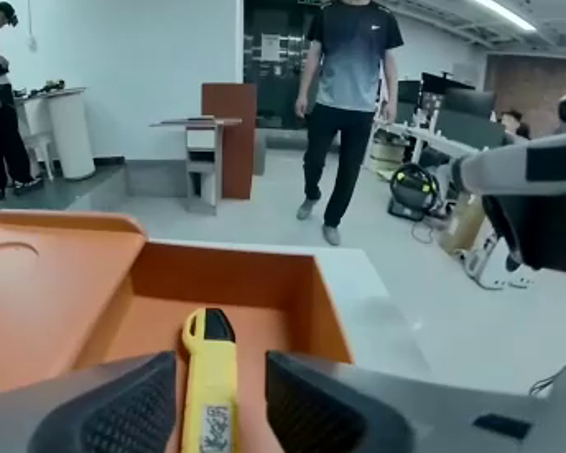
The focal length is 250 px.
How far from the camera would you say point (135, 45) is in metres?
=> ~1.58 m
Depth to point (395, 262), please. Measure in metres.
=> ~1.74 m
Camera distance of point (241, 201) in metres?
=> ~2.28 m
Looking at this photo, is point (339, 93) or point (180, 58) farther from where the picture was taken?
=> point (180, 58)
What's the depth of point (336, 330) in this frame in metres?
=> ~0.14 m
